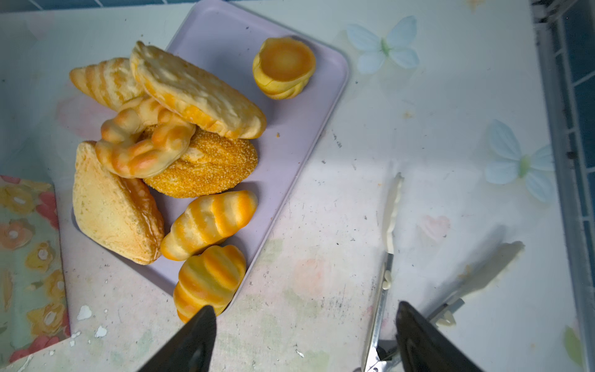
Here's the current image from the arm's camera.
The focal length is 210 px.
Say how far the spot at pixel [544, 103] is from the spot at pixel [158, 256]. (Unit: inches) A rough figure will do. Leave out the unit.
=> 22
how far is it the spot at pixel [332, 130] to the spot at pixel [414, 128]
(Unit: inches) A rough figure will do. Leave out the unit.
=> 4
How far into the scene is the spot at pixel [414, 128], counting from the camera in inches? A rough figure will do. Leave out the unit.
=> 11
Compute the depth of the spot at pixel [284, 48] in camera coordinates. (Unit: inches) A rough figure will do. Leave out the unit.
=> 10
